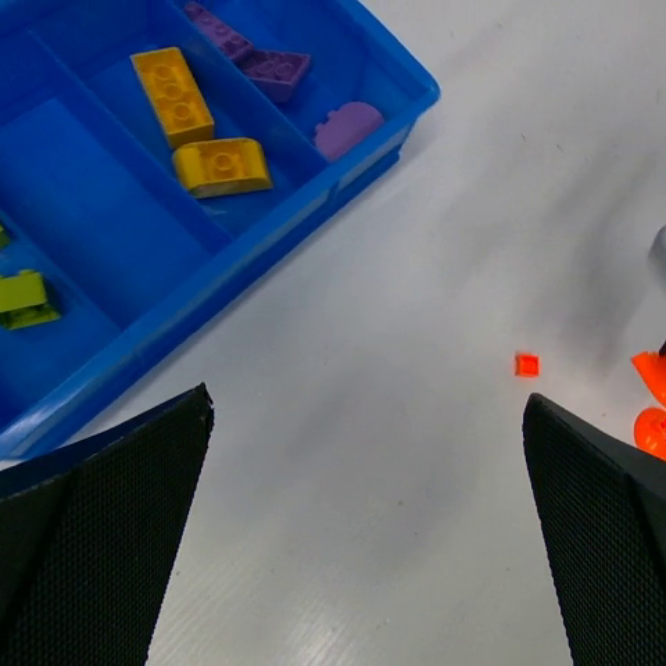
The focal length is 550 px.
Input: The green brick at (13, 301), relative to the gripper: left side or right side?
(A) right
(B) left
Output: B
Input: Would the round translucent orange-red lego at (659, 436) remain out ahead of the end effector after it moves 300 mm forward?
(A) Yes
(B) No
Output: B
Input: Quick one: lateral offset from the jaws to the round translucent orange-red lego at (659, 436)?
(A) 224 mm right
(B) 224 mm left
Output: A
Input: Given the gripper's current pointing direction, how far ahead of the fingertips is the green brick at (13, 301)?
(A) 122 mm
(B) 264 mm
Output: A
